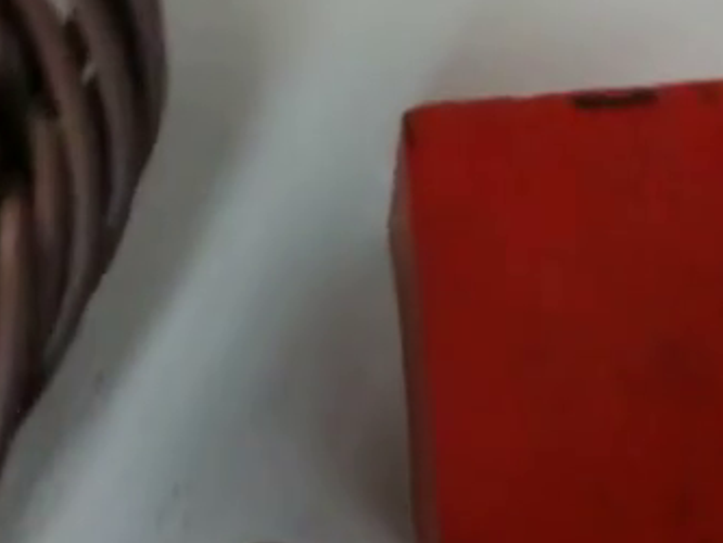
Can you tell how far the point at (628, 109) is from the camera? Roughly 13.3 centimetres.
Which is closer to the camera if you compare the point at (413, 365) and the point at (467, 18)? That's the point at (413, 365).
Now find how far the point at (467, 18) is from the point at (606, 207). That's roughly 6.5 centimetres.
The point at (415, 344) closer than the point at (211, 439)? Answer yes or no. yes
